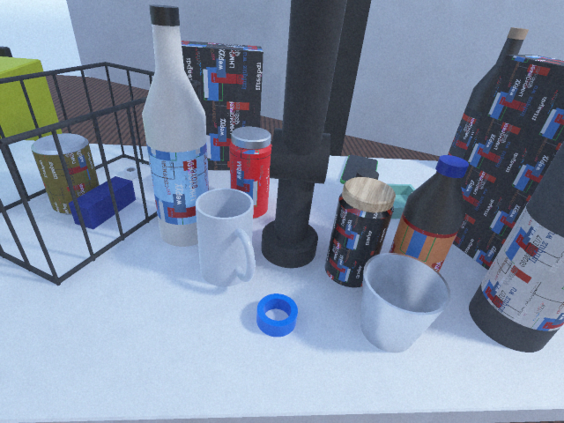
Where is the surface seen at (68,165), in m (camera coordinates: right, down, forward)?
(-0.312, -0.068, 0.488)

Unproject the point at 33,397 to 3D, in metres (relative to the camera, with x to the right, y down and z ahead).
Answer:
(-0.227, 0.169, 0.304)

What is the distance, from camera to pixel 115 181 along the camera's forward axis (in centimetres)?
55.4

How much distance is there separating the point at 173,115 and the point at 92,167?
0.225 metres

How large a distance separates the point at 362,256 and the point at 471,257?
22.8 centimetres

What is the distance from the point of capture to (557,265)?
0.324 meters

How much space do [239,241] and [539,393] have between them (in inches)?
14.11

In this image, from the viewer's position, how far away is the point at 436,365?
0.364m

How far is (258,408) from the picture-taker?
1.023 feet

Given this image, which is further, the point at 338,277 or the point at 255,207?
the point at 255,207

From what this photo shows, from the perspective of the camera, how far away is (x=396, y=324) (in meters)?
0.335

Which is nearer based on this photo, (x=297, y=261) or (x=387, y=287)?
(x=387, y=287)

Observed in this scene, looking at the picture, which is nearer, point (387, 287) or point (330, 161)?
point (387, 287)

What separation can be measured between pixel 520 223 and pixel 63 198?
61.1 centimetres

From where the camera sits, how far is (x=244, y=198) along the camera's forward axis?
42.5 centimetres

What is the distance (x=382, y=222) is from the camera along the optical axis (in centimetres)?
38.7

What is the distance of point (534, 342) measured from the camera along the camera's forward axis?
377 mm
